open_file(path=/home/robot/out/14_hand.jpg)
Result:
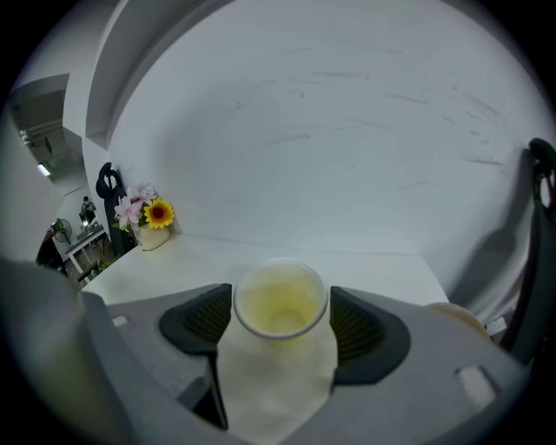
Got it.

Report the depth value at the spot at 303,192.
0.202 m
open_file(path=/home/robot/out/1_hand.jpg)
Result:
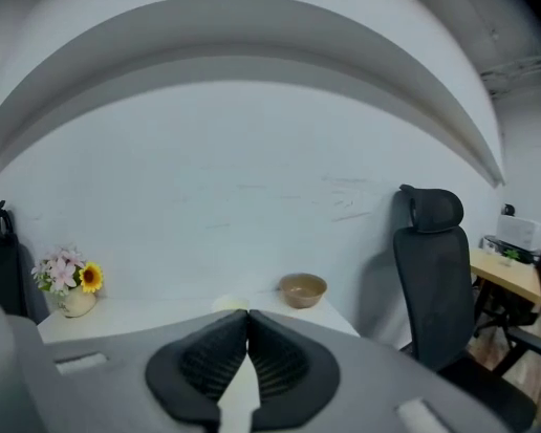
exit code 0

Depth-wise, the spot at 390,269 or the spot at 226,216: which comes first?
The spot at 226,216
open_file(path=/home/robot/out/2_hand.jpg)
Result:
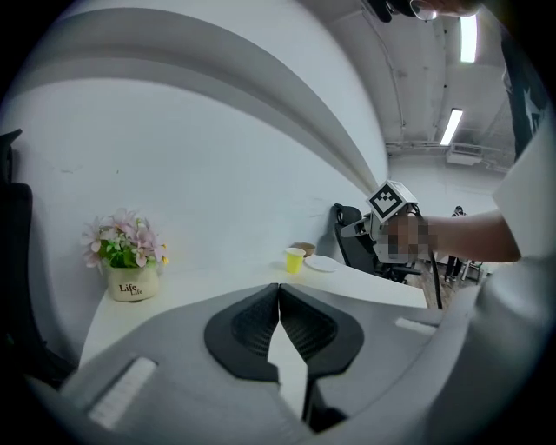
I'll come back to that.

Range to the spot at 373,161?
1.271 m
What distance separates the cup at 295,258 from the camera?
0.442 m
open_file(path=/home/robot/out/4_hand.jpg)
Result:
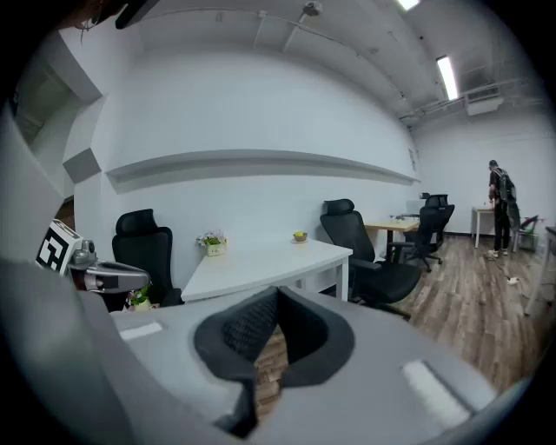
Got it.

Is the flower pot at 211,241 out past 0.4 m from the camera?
Yes
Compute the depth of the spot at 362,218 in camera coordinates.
1.258 m
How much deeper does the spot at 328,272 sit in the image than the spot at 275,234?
0.185 m
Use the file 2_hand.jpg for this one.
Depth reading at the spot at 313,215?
0.775 m
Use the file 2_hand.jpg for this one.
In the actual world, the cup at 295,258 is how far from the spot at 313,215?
0.404 m
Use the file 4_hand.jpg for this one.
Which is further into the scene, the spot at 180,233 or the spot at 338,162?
The spot at 338,162
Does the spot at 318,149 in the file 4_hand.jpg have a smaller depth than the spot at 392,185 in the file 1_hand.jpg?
No
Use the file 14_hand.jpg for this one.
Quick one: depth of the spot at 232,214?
0.270 m
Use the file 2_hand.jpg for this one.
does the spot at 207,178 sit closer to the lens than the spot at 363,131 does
Yes
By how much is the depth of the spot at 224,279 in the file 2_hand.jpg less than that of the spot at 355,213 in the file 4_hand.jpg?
0.912 m
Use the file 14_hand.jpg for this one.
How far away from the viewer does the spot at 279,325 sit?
0.135 m
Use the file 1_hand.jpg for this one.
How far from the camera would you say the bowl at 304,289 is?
0.390 m
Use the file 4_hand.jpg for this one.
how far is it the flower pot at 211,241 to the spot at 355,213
1.369 m
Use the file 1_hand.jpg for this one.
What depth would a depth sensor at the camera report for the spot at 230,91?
0.337 m
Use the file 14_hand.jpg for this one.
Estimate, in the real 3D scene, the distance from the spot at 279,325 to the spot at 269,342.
0.024 m
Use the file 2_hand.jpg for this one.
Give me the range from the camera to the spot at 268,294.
0.092 m
